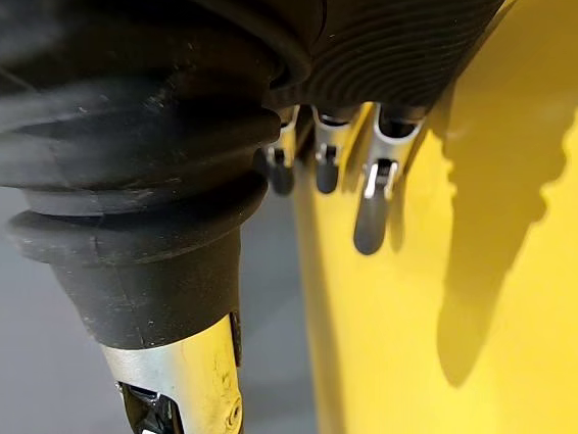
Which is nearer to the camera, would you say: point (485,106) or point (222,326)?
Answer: That would be point (222,326).
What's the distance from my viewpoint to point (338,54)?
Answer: Estimated at 7.9 cm.
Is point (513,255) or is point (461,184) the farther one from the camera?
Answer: It's point (461,184).
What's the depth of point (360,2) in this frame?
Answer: That's 6.5 cm.
